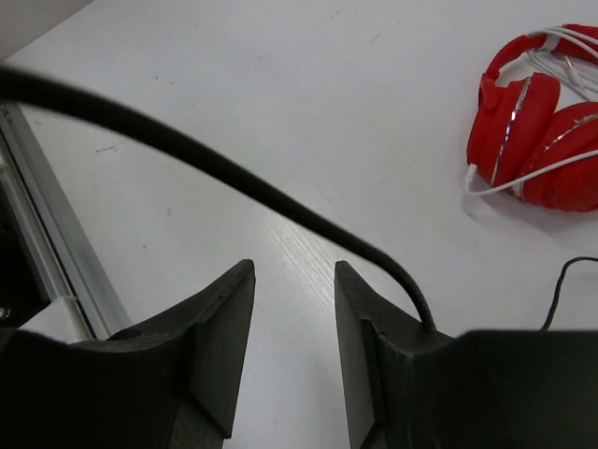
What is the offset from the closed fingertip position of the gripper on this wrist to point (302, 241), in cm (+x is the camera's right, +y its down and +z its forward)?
(0.1, -0.1, 18.2)

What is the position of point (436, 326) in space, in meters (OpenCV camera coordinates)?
(0.101, 0.082, 0.284)

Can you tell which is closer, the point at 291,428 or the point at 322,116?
the point at 291,428

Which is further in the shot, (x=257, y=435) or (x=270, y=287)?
(x=270, y=287)

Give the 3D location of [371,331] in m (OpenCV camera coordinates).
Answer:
(0.014, 0.023, 0.078)

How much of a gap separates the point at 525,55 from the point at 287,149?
0.255 m

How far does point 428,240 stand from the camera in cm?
31.1

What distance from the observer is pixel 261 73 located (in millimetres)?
419

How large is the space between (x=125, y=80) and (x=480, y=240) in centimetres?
44.5

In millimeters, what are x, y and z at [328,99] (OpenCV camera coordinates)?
(22, -129, 387)

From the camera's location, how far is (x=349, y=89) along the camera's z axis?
387mm

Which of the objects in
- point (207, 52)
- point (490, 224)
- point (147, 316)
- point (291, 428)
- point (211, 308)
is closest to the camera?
point (211, 308)

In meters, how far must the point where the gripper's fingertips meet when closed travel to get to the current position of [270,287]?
0.177

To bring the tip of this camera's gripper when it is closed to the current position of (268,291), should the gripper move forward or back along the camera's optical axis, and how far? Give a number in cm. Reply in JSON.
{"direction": "forward", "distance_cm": 17.0}

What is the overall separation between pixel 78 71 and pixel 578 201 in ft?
1.882

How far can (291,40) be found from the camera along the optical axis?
0.430m

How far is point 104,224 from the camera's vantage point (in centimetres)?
37.8

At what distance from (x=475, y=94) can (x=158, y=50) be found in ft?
1.257

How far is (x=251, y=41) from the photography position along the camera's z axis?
44.1 centimetres

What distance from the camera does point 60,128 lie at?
0.444m

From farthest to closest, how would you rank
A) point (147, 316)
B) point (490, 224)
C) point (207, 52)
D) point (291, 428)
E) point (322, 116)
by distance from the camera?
point (207, 52), point (322, 116), point (147, 316), point (490, 224), point (291, 428)

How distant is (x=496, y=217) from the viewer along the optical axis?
30.8cm

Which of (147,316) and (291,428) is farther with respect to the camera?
(147,316)

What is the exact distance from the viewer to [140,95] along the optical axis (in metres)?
0.440

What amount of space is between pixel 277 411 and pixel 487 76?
1.076 feet

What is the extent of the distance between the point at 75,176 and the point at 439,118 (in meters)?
0.398

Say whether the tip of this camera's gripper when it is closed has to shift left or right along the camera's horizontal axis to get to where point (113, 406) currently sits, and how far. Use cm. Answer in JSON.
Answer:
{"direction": "left", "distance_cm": 2.0}
